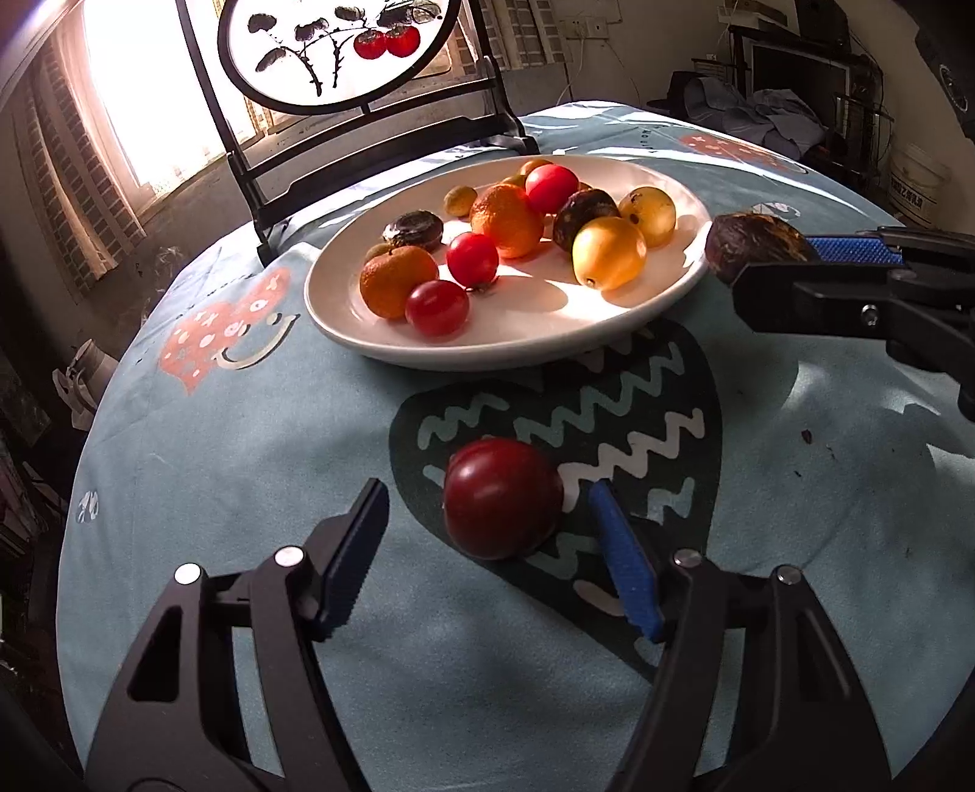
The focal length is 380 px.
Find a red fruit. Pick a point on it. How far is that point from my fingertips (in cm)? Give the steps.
Where the fingertips would meet: pixel (486, 484), depth ≈ 13.1 cm
Red fruit: pixel (503, 490), depth ≈ 10.2 cm
Forward = object depth − fingertip depth = 10.2 − 13.1 = -2.9 cm
Right of the fingertips ≈ 0.5 cm
Down from the fingertips ≈ -0.6 cm
Total distance = √(forward² + right² + down²) = √((-2.9)² + 0.5² + (-0.6)²) = 3.0 cm
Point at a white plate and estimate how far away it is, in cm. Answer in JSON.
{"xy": [536, 314], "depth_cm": 18.4}
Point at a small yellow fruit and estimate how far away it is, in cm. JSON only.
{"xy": [610, 245], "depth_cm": 16.1}
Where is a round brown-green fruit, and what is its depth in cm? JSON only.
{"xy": [590, 205], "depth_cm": 17.7}
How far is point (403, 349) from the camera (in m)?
0.14
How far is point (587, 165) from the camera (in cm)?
26.8
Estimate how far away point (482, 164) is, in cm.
29.7
